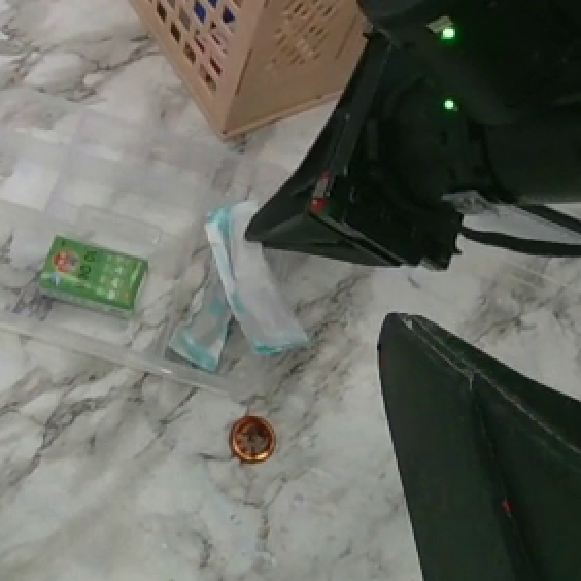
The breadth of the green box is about three centimetres.
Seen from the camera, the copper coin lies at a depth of forty-five centimetres.
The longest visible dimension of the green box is six centimetres.
